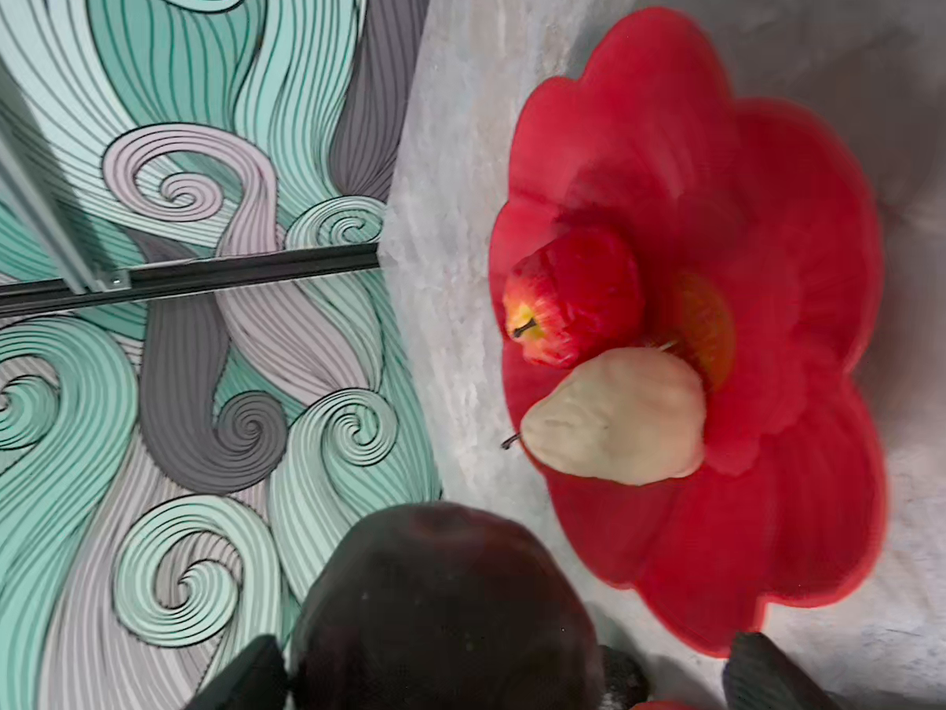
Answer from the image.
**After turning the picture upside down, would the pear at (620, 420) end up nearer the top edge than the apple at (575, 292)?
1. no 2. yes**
2

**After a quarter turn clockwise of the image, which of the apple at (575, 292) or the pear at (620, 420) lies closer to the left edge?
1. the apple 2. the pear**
2

